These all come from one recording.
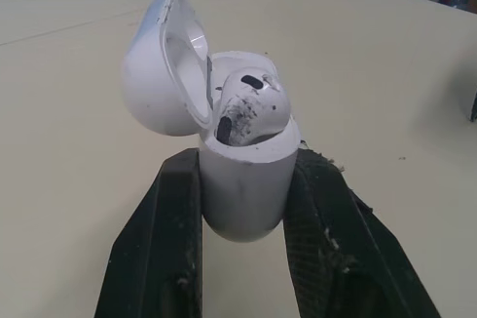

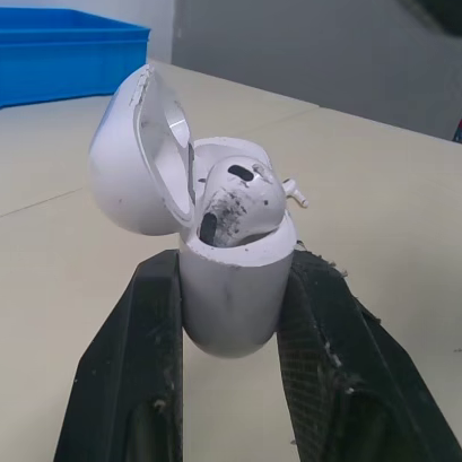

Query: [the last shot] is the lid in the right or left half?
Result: left
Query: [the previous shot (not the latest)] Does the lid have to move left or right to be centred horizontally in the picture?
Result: right
